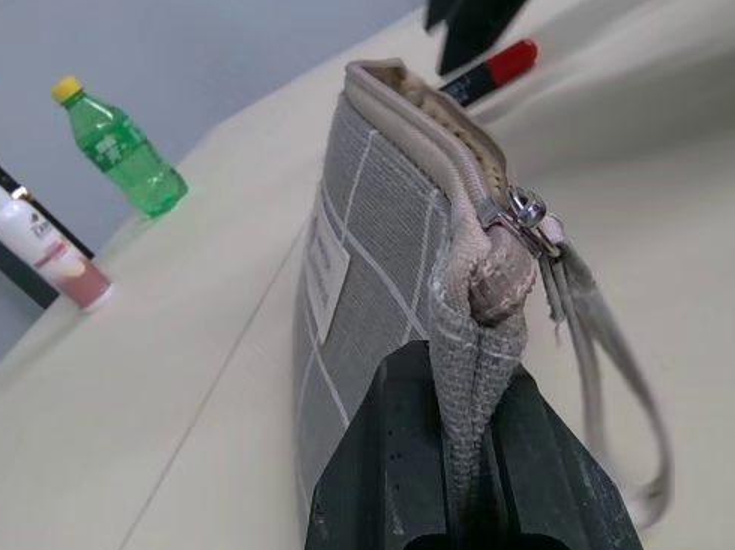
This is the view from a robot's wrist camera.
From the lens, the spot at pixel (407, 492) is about 6.0 centimeters away.
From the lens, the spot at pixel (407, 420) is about 6.8 centimeters away.
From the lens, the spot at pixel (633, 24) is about 33.6 centimeters away.
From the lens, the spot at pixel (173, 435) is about 29.0 centimeters away.
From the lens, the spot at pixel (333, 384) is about 16.7 centimeters away.
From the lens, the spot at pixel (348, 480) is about 6.5 centimeters away.
